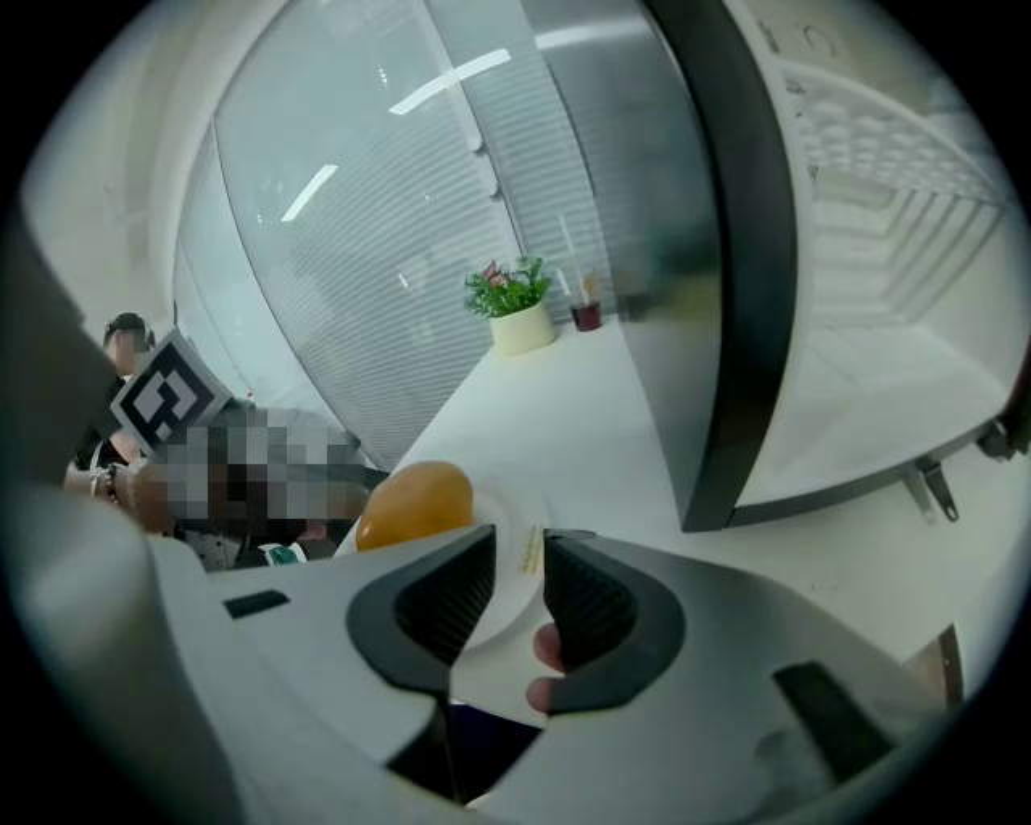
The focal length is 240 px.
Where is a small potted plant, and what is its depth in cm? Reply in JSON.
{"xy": [503, 297], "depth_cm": 42.5}
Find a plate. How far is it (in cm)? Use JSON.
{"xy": [506, 503], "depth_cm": 17.3}
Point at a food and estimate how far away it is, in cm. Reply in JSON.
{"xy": [427, 500], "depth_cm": 12.4}
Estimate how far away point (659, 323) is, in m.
0.115
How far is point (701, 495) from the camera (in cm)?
8.3
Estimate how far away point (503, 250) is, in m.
0.488
